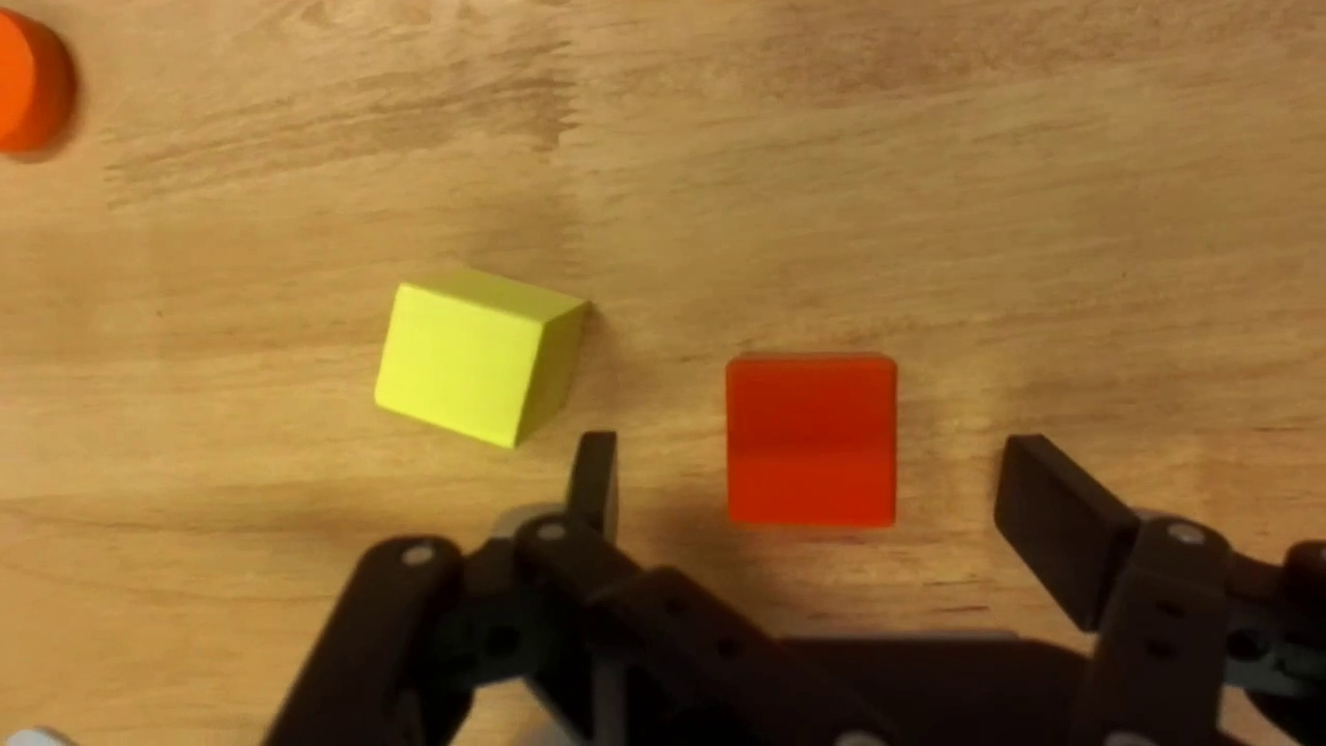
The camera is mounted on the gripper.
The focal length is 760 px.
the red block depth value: 0.145 meters.
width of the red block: 0.032 meters.
